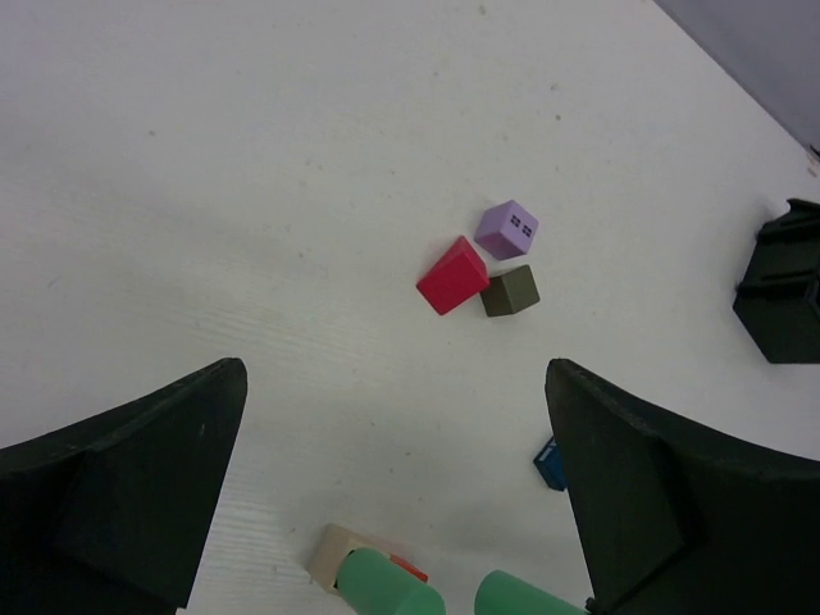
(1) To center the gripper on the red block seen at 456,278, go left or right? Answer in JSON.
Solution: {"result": "right"}
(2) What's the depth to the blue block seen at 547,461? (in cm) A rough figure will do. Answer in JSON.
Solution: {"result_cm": 37}
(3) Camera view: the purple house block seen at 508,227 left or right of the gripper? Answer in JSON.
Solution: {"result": "right"}
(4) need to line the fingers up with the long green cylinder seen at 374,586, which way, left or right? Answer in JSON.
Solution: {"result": "left"}
